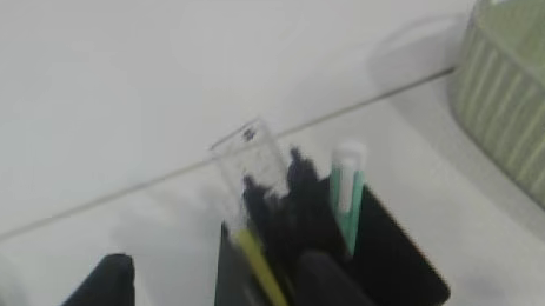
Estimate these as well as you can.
[request] Estimate depth: the knife seen at x=259, y=273. Answer in centimetres.
[reply] Around 25.2 cm
[request] Measure how far the knife seen at x=259, y=273 and the green-and-white pen seen at x=345, y=187 are from each other. Answer in centimetres.
[reply] Around 5.6 cm
[request] What does the green-and-white pen seen at x=345, y=187 measure across in centimetres?
[reply] Around 1.5 cm
